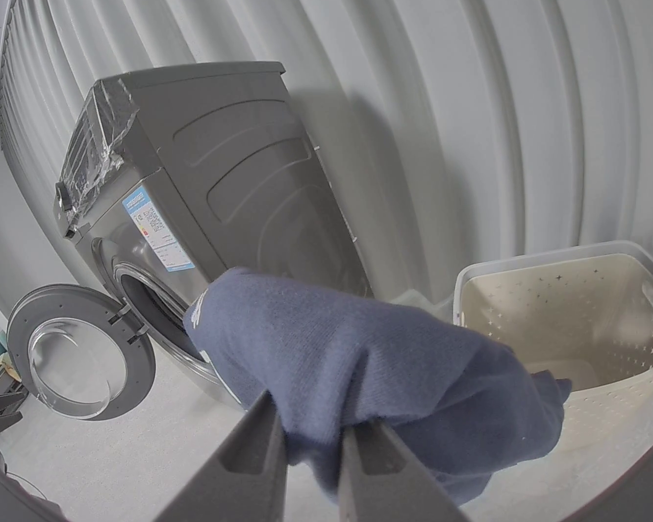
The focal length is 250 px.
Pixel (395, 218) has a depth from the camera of 778 millimetres.
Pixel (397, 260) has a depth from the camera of 885 millimetres.
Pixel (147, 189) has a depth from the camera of 221 millimetres.
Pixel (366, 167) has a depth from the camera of 714 millimetres.
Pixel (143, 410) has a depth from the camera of 893 millimetres.
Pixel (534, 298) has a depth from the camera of 437 millimetres.
